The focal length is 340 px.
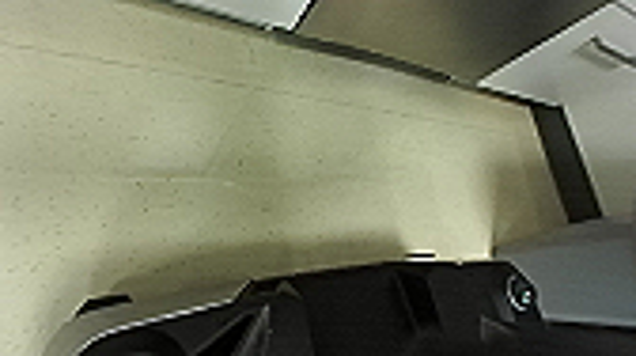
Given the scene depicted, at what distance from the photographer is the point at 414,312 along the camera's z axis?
48.9 centimetres

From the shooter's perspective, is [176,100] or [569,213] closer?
[176,100]

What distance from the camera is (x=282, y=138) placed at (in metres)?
0.78

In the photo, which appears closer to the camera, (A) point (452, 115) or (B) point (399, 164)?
(B) point (399, 164)

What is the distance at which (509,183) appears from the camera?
1.18 meters

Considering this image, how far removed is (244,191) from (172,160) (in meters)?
0.15

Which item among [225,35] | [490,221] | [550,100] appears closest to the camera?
[225,35]

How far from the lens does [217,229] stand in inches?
25.56

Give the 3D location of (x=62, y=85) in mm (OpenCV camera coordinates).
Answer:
(-447, -163, 602)

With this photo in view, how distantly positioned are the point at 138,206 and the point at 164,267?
0.377 feet

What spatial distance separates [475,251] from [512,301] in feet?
1.55

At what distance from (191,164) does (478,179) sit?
876 millimetres

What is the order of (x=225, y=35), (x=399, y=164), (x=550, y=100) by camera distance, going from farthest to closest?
1. (x=550, y=100)
2. (x=399, y=164)
3. (x=225, y=35)

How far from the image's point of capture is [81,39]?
2.092 ft

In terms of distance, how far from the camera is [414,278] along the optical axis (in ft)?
1.62

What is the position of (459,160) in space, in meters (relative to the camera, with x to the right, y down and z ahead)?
(0.446, -0.054, 1.084)

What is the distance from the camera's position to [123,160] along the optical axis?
0.61 metres

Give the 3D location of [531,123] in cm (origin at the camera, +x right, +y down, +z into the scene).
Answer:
(86.8, -22.4, 139.9)

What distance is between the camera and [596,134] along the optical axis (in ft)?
3.97

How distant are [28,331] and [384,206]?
0.70m

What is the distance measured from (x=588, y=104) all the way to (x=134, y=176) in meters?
1.46

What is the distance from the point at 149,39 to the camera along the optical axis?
697 mm

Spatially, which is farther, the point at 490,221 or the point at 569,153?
the point at 569,153
